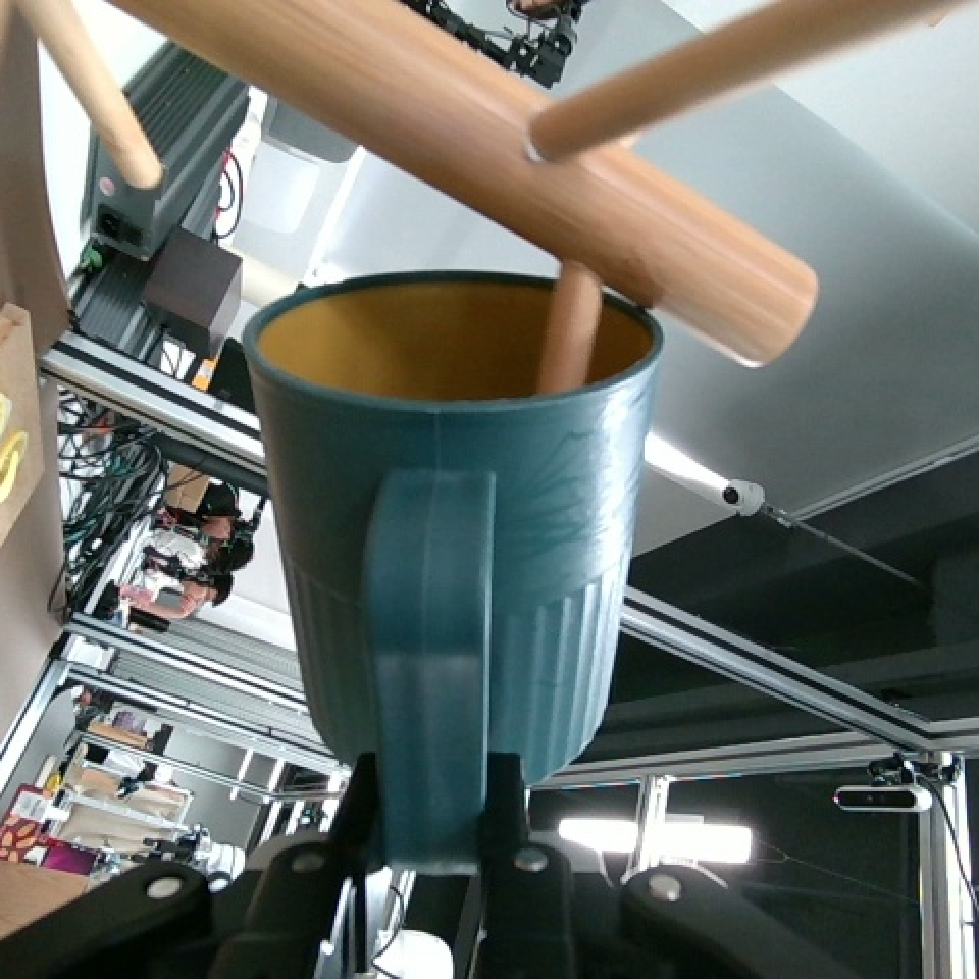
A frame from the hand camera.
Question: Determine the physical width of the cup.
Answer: ~60 millimeters

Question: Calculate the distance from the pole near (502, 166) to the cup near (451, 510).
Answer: ~70 millimeters

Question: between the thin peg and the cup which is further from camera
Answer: the thin peg

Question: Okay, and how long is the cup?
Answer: ~121 millimeters

